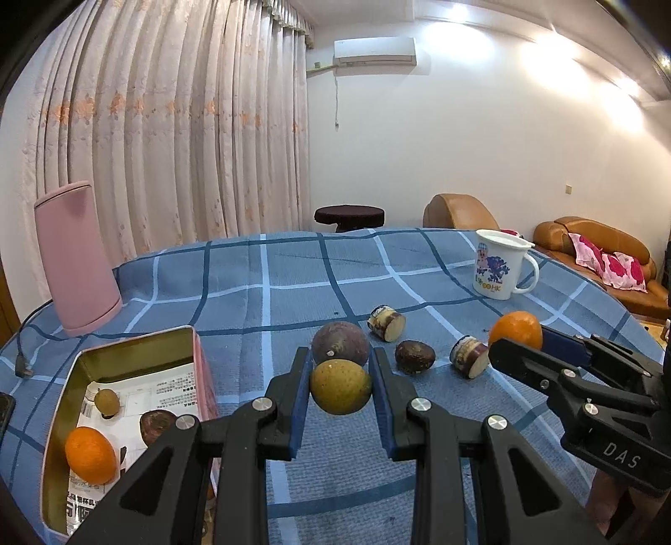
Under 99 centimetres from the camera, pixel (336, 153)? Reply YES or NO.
NO
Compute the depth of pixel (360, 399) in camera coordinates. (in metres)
It's about 0.100 metres away.
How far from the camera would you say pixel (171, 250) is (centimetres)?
Depth: 40.3 centimetres.
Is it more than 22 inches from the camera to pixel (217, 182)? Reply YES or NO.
YES
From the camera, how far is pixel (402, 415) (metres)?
I'd estimate 0.074 metres.
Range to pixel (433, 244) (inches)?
Estimated at 18.7 inches.
